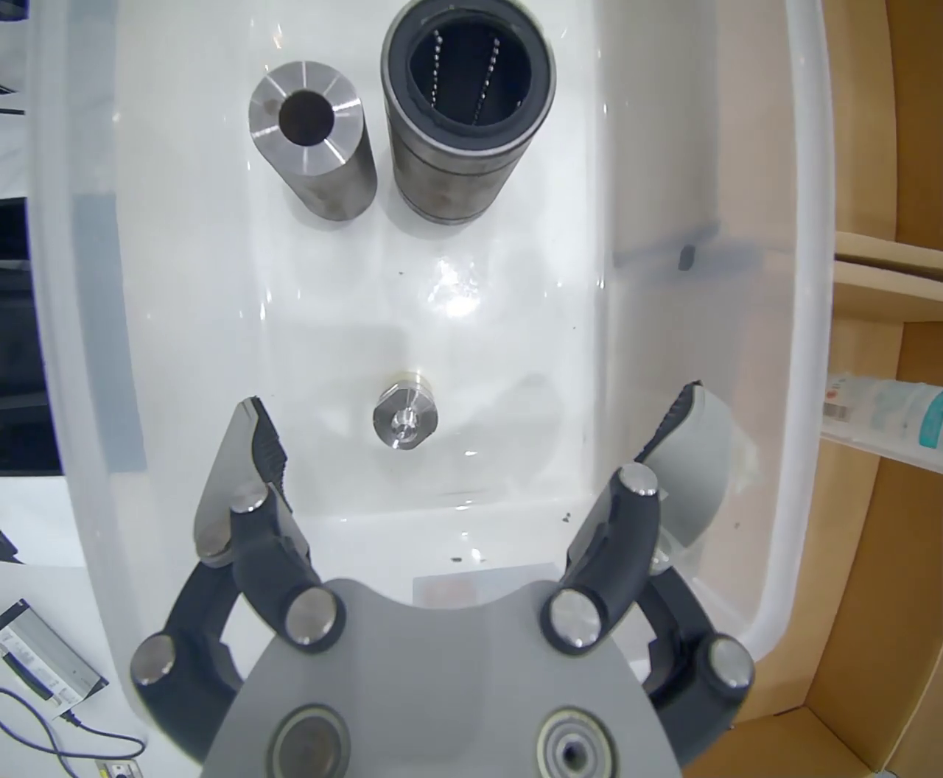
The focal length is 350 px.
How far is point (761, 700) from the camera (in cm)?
24.1
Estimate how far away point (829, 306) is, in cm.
8.7
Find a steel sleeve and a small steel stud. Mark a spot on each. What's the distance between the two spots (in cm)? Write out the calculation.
Steel sleeve: pixel (309, 141), depth ≈ 12.1 cm
Small steel stud: pixel (403, 421), depth ≈ 13.3 cm
Offset in the image plane ≈ 10.5 cm
Depth offset = 13.3 - 12.1 = 1.2 cm
Straight-line distance = sqrt(offset in the image plane^2 + depth offset^2) = sqrt(10.5^2 + 1.2^2) = 10.6 cm
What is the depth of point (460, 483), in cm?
19.2
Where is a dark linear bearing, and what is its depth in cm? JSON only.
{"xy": [469, 110], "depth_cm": 12.9}
